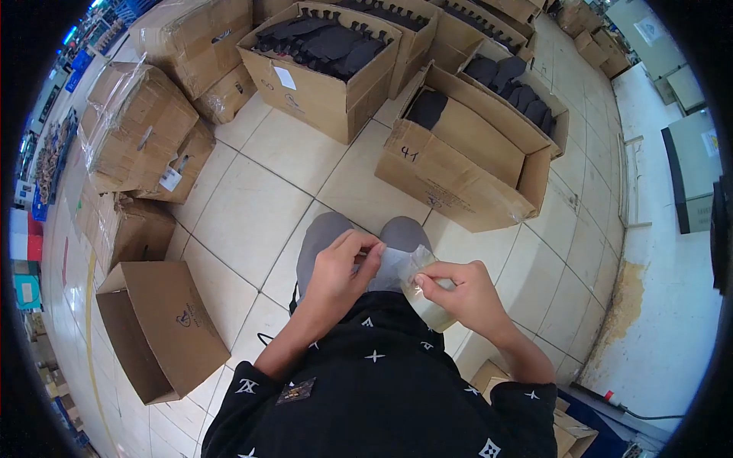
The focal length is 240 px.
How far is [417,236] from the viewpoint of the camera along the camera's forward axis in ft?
2.411

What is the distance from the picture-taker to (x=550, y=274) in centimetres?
88.9

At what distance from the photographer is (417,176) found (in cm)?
66.1

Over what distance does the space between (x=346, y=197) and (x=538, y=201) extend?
0.624 metres

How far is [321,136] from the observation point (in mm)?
828

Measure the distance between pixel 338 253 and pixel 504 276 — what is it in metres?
0.865

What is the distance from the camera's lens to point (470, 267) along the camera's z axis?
25.7cm

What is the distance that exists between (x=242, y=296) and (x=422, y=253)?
2.491 feet

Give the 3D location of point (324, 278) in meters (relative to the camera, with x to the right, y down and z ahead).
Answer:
(-0.053, 0.047, 0.259)

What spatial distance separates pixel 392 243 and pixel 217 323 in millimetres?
756

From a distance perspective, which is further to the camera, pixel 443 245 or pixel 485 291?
pixel 443 245

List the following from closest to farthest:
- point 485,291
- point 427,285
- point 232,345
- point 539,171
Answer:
point 485,291 → point 427,285 → point 539,171 → point 232,345

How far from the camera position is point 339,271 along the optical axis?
25.6 centimetres

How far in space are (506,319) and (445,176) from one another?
44.6cm

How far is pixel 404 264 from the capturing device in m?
0.302

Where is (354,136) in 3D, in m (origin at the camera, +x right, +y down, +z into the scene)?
(-0.065, -0.381, 0.832)

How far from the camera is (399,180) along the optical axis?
2.464 ft

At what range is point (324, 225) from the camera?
2.397ft

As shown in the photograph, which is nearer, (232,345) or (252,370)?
(252,370)

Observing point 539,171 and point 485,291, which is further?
point 539,171

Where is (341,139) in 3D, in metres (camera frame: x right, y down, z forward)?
(-0.112, -0.359, 0.817)

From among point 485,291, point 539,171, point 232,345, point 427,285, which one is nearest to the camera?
point 485,291

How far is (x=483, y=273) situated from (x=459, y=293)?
0.038 meters
